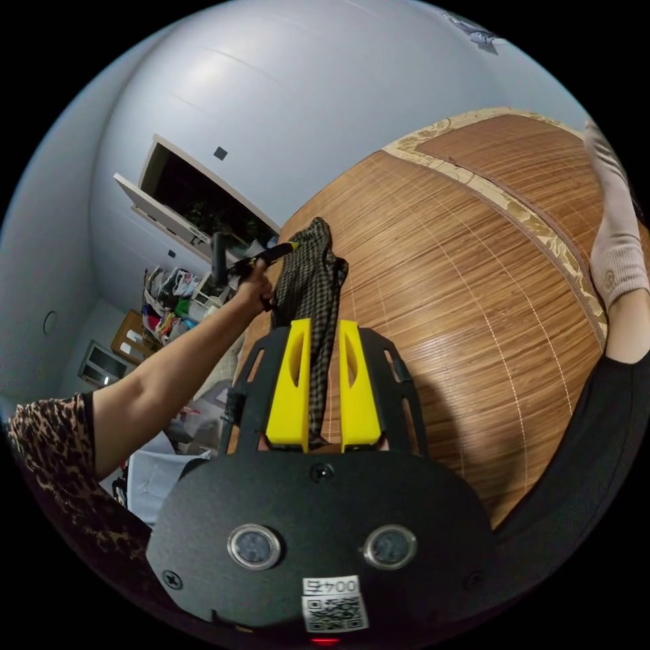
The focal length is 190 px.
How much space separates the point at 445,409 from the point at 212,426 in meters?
2.636

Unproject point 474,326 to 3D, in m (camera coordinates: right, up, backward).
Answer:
(0.191, 0.005, -0.200)

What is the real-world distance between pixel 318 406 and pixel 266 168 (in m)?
1.894

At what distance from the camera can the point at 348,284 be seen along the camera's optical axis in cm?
41.3

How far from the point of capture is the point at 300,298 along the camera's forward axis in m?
0.493

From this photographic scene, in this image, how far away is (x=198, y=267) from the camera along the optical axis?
7.328ft

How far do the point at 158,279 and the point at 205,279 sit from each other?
780mm

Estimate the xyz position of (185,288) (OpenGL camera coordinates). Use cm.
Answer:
(-190.4, 56.5, -211.5)

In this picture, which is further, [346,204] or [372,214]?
[346,204]

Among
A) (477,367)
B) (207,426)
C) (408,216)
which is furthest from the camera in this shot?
(207,426)

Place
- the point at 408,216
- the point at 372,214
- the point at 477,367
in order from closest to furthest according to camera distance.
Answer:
the point at 477,367 < the point at 408,216 < the point at 372,214

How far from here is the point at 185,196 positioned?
2.006 m

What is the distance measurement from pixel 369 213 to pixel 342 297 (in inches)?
12.11

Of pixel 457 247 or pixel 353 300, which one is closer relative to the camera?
pixel 457 247

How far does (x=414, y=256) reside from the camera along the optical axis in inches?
12.46

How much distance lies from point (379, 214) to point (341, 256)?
0.165m

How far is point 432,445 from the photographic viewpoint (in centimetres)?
17.5

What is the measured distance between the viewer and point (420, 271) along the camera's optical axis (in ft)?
0.969

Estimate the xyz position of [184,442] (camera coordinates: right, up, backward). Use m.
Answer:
(-1.792, -1.413, -1.746)

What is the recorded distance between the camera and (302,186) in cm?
142.3

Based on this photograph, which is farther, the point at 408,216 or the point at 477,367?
the point at 408,216

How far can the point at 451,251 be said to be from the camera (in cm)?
26.5

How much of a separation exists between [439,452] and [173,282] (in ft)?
10.107
